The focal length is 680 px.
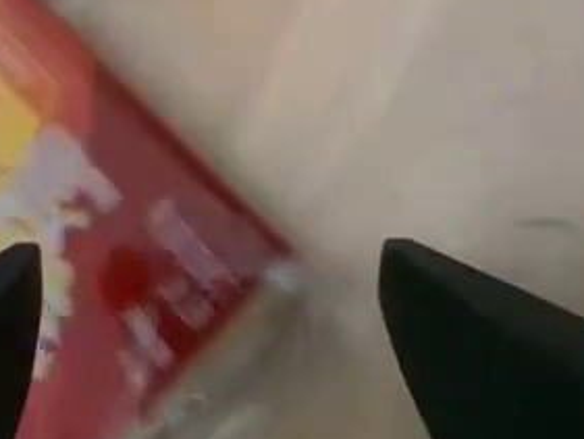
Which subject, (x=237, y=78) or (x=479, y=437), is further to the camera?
(x=237, y=78)

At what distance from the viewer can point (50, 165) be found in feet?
0.39

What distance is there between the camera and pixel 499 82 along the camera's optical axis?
0.378 feet

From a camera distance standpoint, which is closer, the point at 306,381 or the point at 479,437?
the point at 479,437

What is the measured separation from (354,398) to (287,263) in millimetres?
25

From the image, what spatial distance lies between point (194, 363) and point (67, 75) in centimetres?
5.7

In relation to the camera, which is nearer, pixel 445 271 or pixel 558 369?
pixel 558 369

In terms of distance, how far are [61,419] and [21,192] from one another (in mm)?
41

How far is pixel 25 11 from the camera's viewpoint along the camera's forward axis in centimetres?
12.4

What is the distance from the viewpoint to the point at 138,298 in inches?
4.43

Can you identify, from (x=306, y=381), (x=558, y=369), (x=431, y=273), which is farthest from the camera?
(x=306, y=381)

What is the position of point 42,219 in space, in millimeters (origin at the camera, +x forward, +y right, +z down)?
(118, -46, 0)

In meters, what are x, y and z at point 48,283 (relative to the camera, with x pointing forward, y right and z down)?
(0.116, -0.043, 0.012)

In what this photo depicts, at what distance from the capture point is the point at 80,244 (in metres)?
0.12

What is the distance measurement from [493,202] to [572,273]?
0.048 ft

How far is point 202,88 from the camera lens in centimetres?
12.9

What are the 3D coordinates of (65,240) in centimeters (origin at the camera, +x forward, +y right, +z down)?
(11.7, -4.1, 0.4)

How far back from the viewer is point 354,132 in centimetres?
12.0

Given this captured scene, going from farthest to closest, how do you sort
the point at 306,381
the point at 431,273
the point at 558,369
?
1. the point at 306,381
2. the point at 431,273
3. the point at 558,369

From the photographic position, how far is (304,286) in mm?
119

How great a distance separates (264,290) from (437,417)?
3.0 cm

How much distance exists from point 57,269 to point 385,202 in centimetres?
5.8

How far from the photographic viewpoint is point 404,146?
11.8 centimetres
